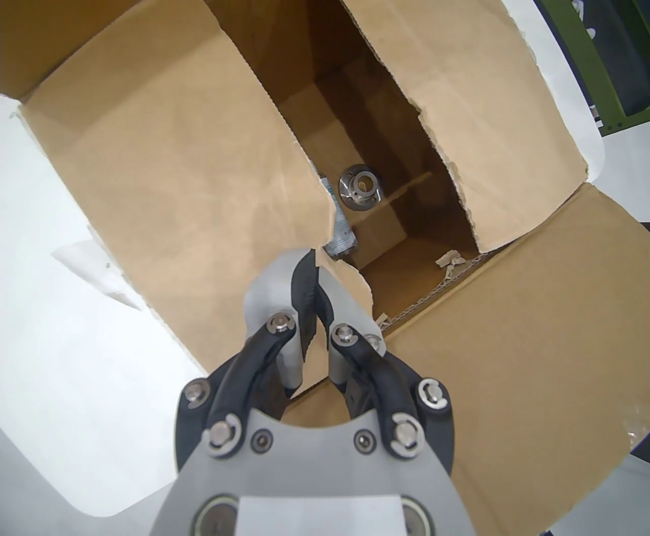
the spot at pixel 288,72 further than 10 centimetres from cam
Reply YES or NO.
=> YES.
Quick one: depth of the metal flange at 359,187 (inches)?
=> Around 12.2 inches.
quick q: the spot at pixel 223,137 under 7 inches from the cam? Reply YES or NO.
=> YES.
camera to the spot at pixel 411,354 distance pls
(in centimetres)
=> 14.1 centimetres, roughly.
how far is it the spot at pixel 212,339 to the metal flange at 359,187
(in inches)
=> It's about 9.9 inches.
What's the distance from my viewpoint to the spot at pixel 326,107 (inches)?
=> The camera is 11.7 inches from the spot at pixel 326,107.
